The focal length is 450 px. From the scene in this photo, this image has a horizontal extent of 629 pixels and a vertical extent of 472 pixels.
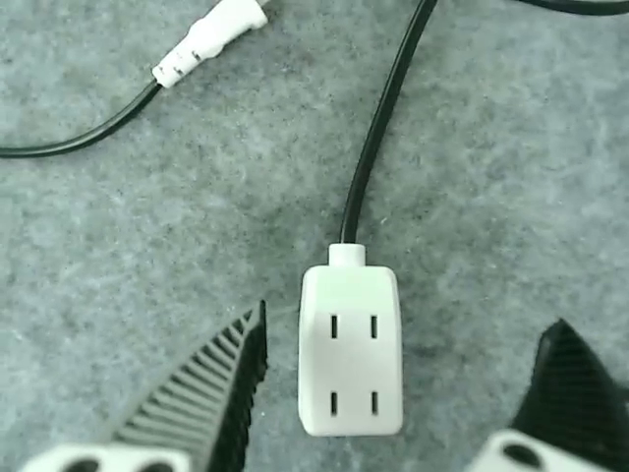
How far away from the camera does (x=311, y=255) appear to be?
151 mm

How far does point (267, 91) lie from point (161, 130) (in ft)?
0.121

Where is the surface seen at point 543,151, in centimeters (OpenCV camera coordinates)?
(7.7, -2.6, 14.5)

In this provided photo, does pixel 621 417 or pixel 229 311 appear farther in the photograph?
pixel 229 311

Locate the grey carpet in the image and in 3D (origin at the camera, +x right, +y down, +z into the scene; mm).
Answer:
(512, 178), at (68, -18, 146)

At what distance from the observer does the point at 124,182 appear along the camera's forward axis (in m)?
0.147

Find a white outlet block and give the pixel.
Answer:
[349,349]

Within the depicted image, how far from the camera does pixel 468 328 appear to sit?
0.495 feet

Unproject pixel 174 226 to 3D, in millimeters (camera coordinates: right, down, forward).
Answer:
(-44, -2, 149)

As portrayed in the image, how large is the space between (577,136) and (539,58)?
0.091 feet

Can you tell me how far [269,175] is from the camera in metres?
0.148

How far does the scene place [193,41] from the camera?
0.140 m

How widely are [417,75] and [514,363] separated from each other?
10.1cm

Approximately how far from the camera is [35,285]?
149 millimetres

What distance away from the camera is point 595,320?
15.2 centimetres

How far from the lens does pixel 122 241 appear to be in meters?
0.149

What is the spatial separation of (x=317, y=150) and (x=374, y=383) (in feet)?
0.243

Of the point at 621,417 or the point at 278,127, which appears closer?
the point at 621,417
